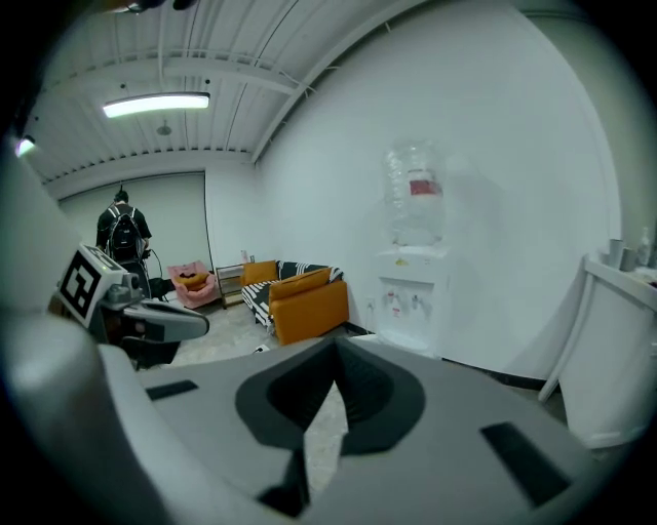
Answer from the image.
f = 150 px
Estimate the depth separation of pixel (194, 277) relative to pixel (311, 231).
0.30 meters
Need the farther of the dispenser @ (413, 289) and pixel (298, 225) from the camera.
pixel (298, 225)
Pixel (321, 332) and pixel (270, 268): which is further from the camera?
pixel (270, 268)
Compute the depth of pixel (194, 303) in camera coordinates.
1.82 meters
